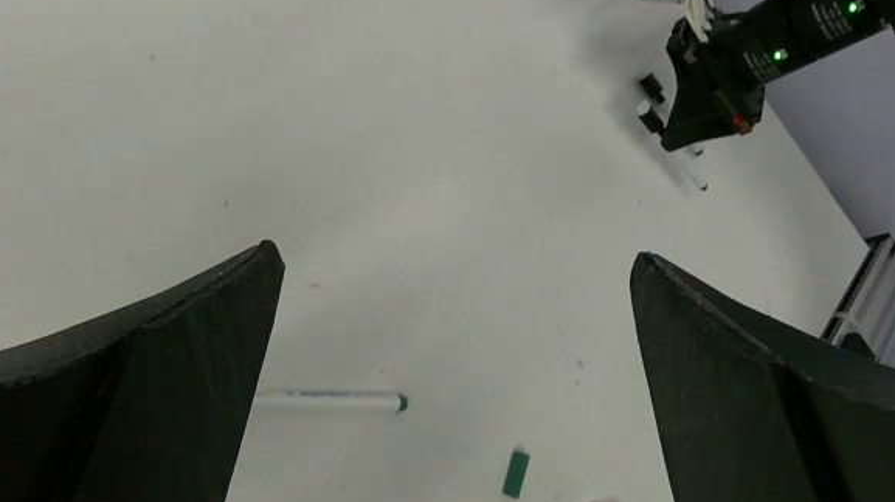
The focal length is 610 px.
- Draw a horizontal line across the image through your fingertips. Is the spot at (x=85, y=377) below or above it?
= below
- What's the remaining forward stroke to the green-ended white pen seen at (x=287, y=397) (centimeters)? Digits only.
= 6.1
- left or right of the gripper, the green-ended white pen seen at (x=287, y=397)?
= left
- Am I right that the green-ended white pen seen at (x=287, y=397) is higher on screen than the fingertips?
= no
